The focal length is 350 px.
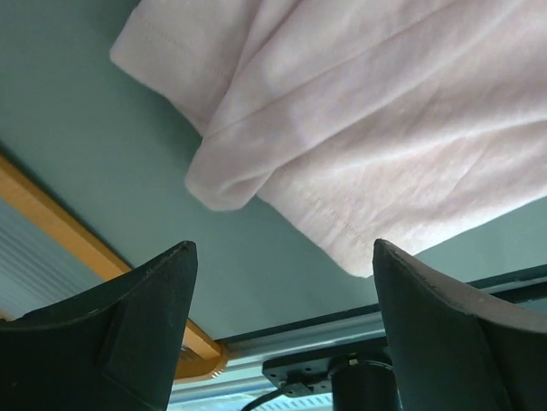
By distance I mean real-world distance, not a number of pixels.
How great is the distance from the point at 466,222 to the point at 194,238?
0.186m

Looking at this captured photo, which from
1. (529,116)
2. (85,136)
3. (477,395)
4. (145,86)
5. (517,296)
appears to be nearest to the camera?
(477,395)

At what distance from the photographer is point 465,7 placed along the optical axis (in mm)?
136

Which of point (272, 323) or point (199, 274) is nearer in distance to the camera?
point (199, 274)

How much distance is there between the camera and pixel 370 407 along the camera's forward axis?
296 mm

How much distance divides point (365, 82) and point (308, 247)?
134 millimetres

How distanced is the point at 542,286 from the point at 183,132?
0.958 ft

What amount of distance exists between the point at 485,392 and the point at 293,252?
20.1 centimetres

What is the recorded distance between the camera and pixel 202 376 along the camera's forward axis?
35.4 centimetres

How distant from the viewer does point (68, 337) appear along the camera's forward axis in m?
0.063

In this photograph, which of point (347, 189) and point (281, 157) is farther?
point (347, 189)

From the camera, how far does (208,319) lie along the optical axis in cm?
33.0

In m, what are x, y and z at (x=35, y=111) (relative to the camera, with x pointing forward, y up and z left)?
(0.207, 0.055, 0.139)

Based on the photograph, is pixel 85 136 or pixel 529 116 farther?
pixel 85 136

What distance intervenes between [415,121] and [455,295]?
0.397 ft

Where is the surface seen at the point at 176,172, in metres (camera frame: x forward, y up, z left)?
(0.226, 0.021, 0.062)

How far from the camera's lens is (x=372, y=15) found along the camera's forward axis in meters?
0.149

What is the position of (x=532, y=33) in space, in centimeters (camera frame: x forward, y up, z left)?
(15.4, 7.7, -11.6)

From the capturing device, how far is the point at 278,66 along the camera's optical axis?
6.22 inches

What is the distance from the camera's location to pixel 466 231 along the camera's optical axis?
238mm

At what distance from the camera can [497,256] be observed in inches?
9.87

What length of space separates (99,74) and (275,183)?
11.4 cm

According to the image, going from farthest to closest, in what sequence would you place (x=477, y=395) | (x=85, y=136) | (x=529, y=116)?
(x=85, y=136), (x=529, y=116), (x=477, y=395)
